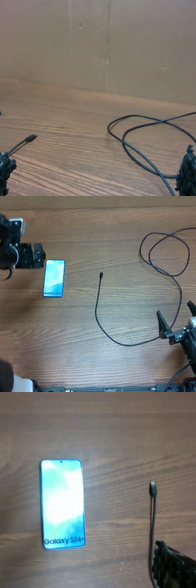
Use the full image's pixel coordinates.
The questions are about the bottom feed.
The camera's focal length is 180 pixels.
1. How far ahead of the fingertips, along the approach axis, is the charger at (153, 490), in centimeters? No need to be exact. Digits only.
25
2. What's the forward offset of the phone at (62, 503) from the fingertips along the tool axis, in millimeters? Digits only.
203
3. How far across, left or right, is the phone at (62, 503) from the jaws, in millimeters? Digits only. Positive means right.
-17
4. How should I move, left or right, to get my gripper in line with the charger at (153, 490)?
right
